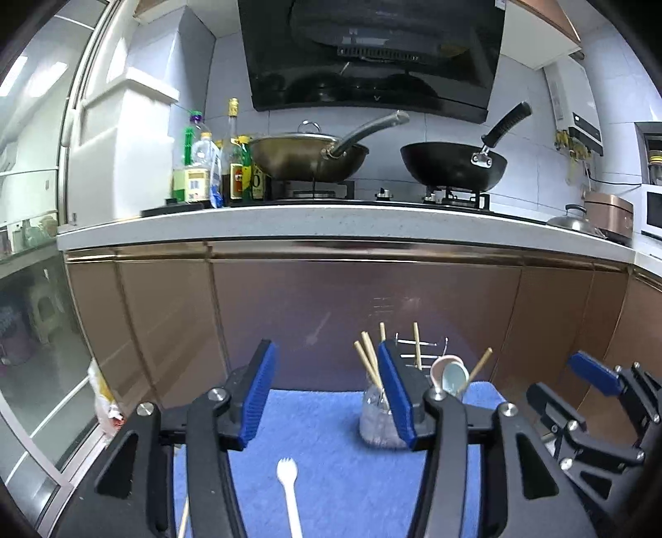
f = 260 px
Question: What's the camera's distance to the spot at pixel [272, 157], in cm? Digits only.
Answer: 55.2

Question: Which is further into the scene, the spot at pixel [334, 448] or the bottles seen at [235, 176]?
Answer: bottles seen at [235, 176]

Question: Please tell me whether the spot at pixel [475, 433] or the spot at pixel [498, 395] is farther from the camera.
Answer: spot at pixel [498, 395]

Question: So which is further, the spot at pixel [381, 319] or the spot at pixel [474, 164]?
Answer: spot at pixel [474, 164]

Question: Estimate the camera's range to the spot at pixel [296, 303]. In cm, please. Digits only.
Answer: 40.9

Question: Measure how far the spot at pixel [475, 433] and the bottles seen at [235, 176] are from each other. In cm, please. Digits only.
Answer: 76.2

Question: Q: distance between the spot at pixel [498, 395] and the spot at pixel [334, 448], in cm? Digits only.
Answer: 34.6

